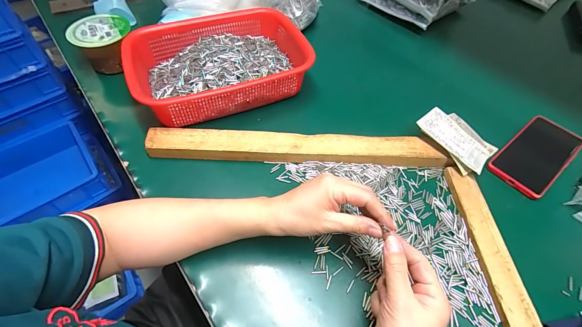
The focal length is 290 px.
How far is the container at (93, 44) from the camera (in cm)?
53.0
